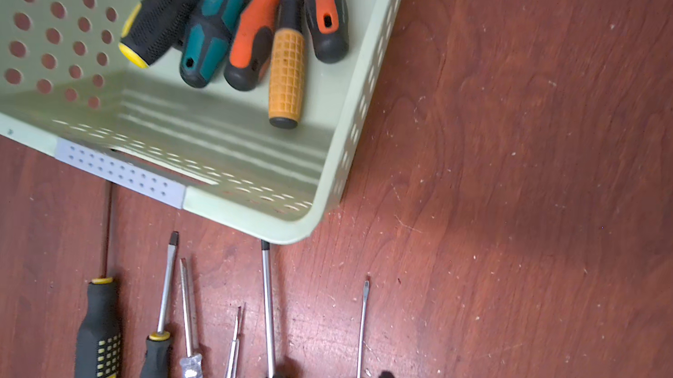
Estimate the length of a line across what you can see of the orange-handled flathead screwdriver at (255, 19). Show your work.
True size ≈ 2.1 cm
Endpoints: (241, 15), (273, 25)
Size in pixels = √((273 - 241)² + (25 - 15)²) = 34 px
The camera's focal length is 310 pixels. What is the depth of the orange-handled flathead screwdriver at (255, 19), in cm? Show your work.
Distance from the camera = focal length · true size / size in pixels = 310 · 2.1 / 34 = 19.1 cm
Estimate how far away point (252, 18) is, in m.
0.196
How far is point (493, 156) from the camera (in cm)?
19.0
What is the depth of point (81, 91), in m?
0.218
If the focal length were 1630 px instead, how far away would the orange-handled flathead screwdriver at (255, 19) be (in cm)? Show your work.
Distance from the camera = focal length · true size / size in pixels = 1630 · 2.1 / 34 = 100.7 cm
